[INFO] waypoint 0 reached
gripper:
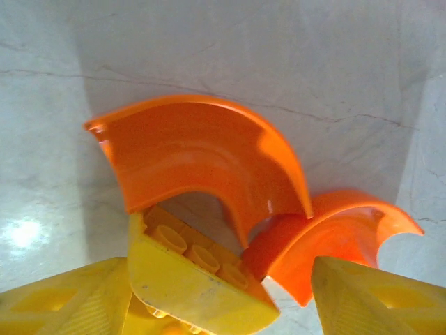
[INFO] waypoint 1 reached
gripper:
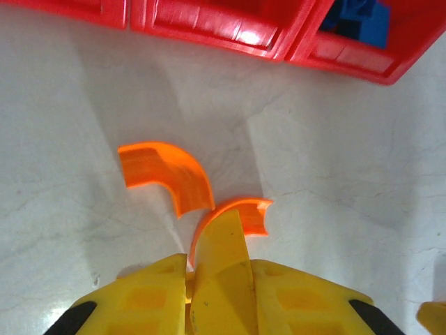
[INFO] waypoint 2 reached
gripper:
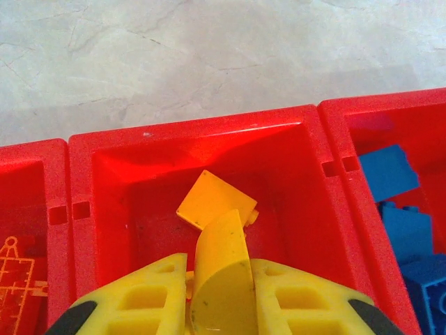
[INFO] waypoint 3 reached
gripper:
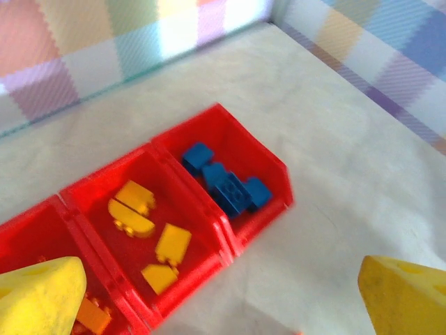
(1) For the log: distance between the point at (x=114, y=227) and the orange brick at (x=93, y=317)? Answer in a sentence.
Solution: It comes to 115 millimetres.
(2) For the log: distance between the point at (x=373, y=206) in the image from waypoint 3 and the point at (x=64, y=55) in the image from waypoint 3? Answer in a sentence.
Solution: It's about 539 millimetres.
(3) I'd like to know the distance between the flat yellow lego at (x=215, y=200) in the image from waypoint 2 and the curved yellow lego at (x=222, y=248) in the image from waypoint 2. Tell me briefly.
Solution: 82 millimetres or so.
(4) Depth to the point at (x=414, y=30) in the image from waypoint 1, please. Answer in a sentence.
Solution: It's 233 millimetres away.
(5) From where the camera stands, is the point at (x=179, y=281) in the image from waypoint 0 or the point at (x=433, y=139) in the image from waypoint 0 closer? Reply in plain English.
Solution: Going with the point at (x=179, y=281) in the image from waypoint 0.
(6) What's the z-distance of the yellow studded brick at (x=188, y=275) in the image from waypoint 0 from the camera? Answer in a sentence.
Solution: It's about 85 millimetres away.
